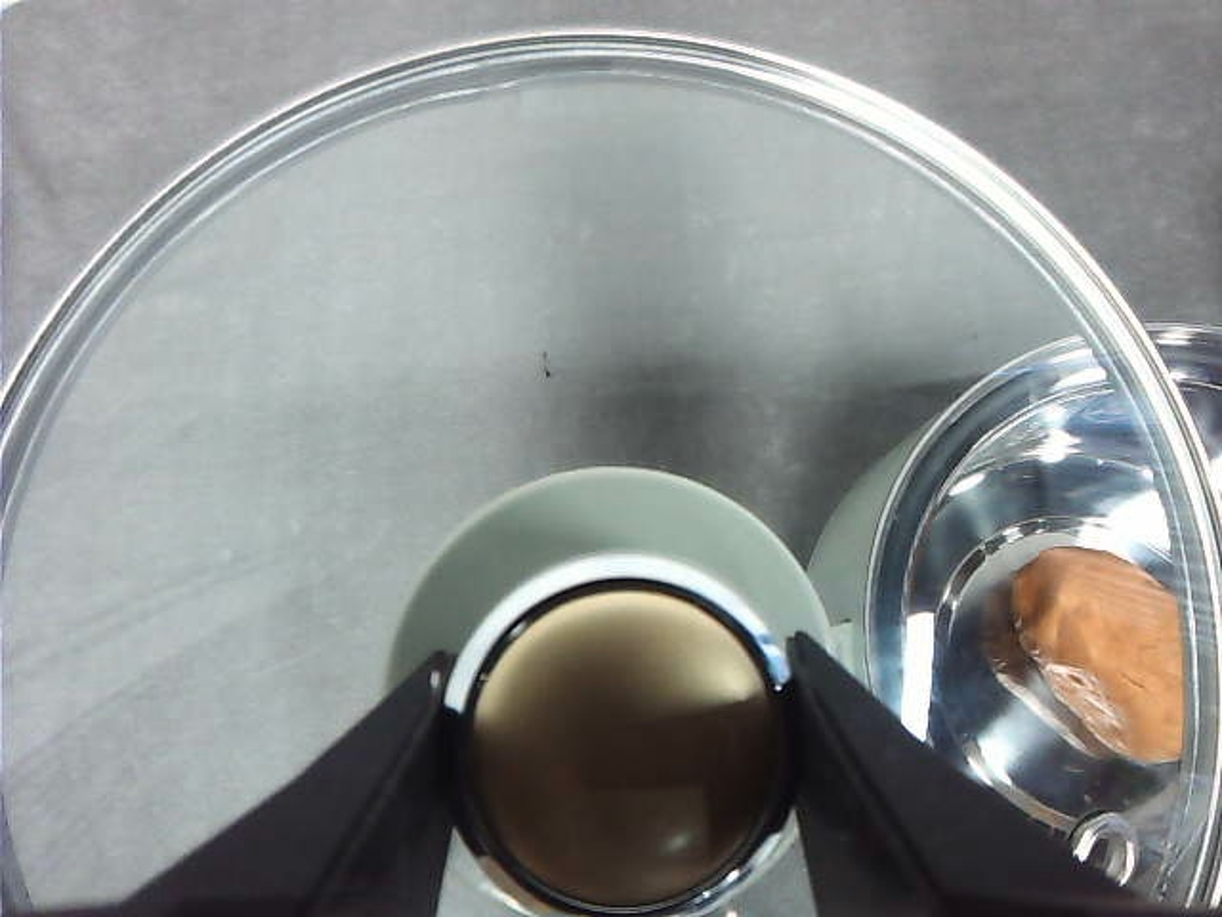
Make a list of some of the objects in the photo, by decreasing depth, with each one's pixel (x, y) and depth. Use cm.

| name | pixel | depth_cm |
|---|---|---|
| brown food piece | [1102, 633] | 32.9 |
| stainless steel pot | [915, 566] | 31.3 |
| light green cup | [543, 524] | 12.5 |

